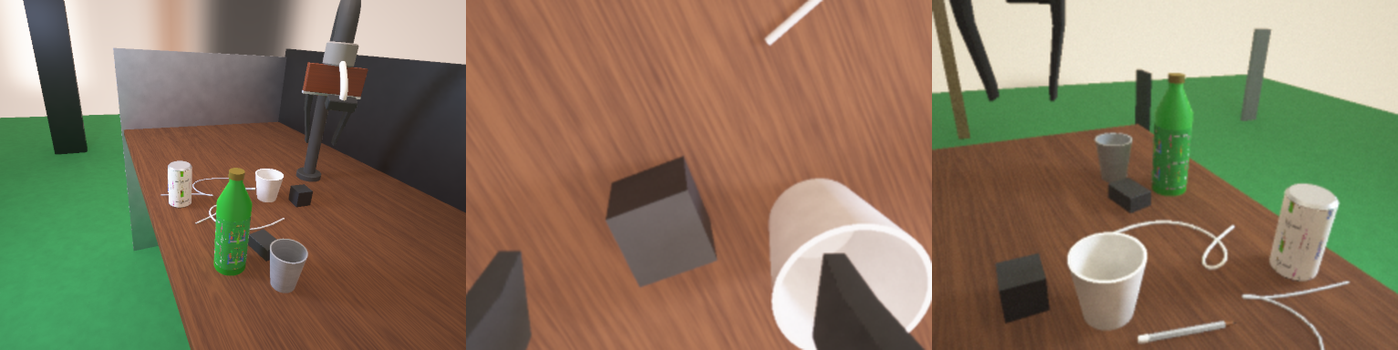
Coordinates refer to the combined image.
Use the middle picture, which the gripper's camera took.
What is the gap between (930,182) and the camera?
0.373 metres

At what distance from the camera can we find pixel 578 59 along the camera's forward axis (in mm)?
324

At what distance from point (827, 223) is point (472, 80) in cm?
21.5

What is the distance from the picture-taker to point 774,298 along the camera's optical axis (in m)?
0.302

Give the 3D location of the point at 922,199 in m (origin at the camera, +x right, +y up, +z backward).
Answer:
(0.147, -0.016, -0.378)

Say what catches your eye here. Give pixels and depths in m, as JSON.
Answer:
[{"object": "cube", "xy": [660, 222], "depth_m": 0.316}, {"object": "cup", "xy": [868, 250], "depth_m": 0.362}]

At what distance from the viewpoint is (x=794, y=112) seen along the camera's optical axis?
0.346 m

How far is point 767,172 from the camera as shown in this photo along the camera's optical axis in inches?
14.24

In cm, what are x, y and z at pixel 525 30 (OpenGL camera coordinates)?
(-9.8, 8.1, -31.5)

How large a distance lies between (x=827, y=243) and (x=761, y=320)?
77 mm

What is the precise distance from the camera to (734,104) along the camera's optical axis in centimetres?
34.2

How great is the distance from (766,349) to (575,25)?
0.266 m

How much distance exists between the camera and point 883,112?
0.350m

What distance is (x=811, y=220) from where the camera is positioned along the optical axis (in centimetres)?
30.7
